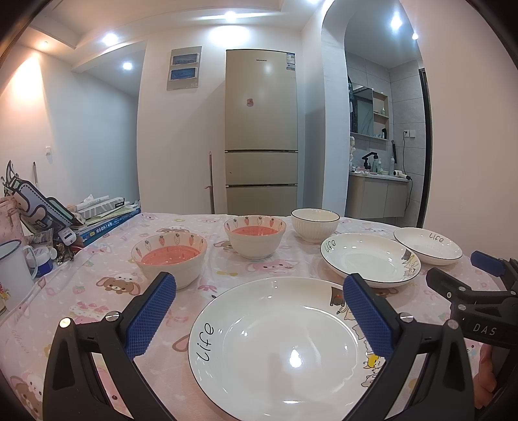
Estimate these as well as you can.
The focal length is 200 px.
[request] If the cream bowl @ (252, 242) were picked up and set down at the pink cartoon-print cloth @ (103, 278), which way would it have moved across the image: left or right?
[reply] left
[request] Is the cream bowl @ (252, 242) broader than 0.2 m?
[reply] no
